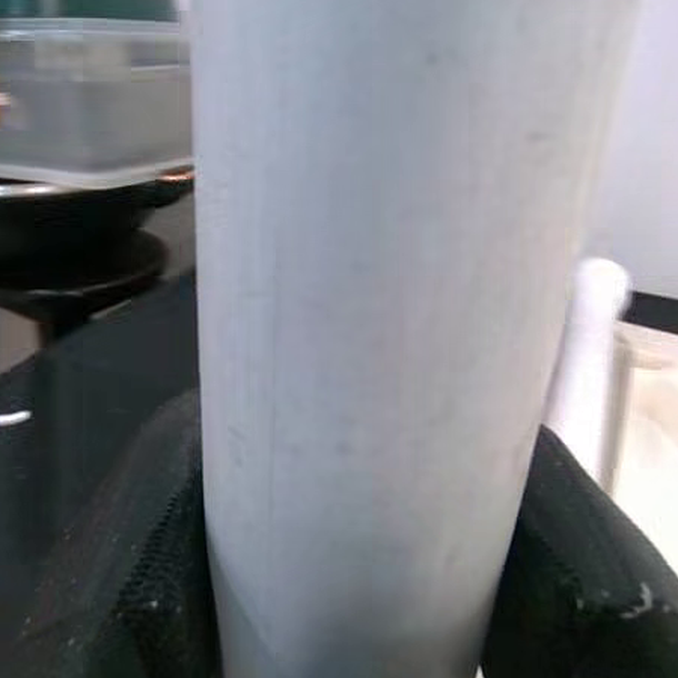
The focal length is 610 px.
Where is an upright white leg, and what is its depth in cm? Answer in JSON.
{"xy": [389, 333], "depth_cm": 5.1}
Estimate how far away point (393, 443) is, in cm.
5.3
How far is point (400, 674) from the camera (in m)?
0.062
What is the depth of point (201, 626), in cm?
6.4
